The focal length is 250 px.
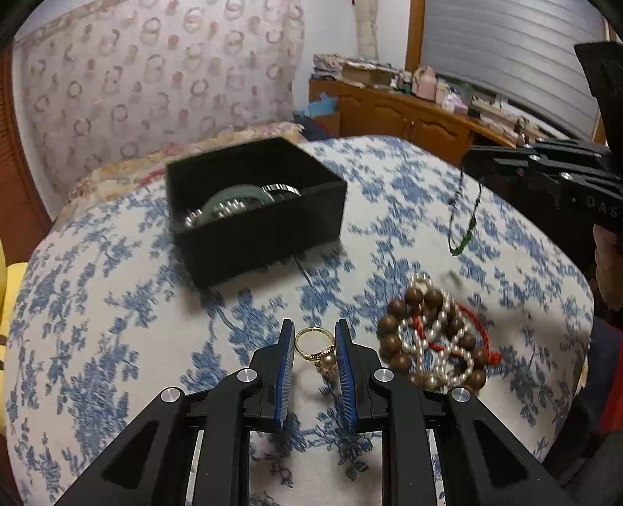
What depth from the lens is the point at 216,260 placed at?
16.6 cm

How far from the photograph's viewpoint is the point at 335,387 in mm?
130

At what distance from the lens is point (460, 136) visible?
3.473 feet

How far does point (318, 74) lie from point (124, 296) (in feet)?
7.679

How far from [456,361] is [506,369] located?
0.157 feet

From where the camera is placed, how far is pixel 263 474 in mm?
90

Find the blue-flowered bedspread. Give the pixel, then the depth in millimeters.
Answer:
[109,313], 152 millimeters

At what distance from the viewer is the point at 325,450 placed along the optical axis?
10.2 cm

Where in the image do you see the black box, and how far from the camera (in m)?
(253,215), 0.158 m

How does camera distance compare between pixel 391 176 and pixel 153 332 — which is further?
pixel 391 176

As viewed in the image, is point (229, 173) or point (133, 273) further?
point (229, 173)

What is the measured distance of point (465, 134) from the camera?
1.027 m

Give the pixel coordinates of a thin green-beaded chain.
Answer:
(464, 215)

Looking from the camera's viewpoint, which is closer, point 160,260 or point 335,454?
point 335,454

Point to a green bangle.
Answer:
(237,192)

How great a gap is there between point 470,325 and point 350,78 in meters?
1.949

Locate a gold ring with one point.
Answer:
(313, 346)

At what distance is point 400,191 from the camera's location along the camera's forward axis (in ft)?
0.960

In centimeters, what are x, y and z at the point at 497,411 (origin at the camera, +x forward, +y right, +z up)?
(10.8, 12.3, -10.2)

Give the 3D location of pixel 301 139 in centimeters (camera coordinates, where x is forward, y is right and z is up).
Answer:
(118.5, -5.1, 57.2)

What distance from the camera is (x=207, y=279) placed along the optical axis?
0.564 feet

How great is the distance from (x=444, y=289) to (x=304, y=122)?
1474mm
